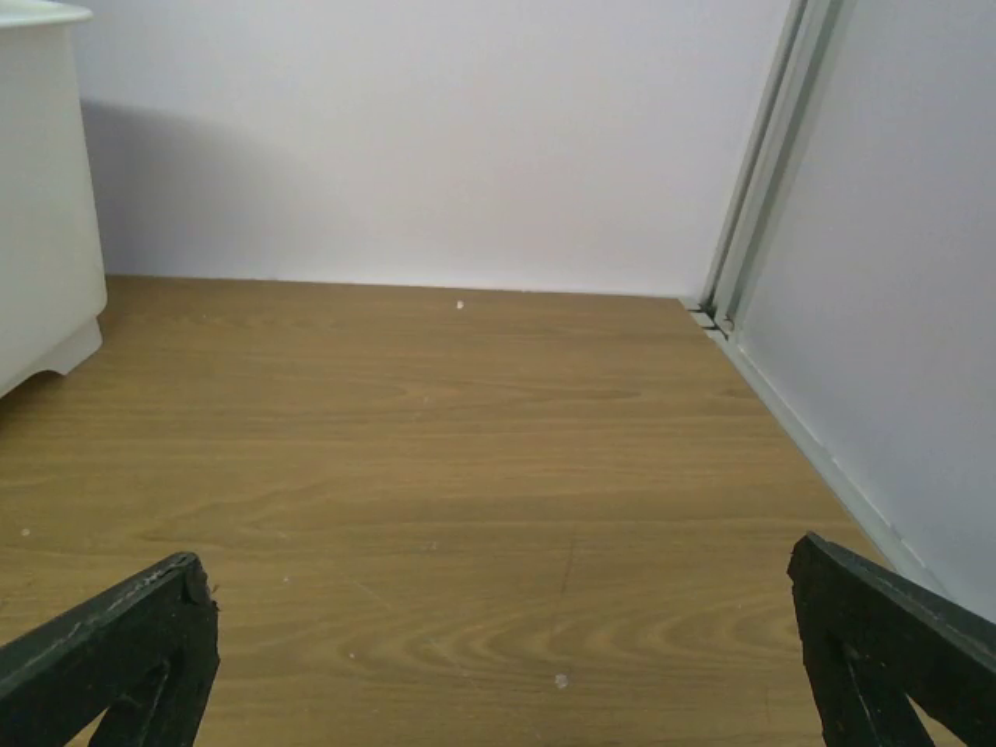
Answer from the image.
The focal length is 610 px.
Q: how far is the white bin at (53, 294) away from the gripper tips
I need it in meters. Answer in JSON.
A: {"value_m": 0.318}
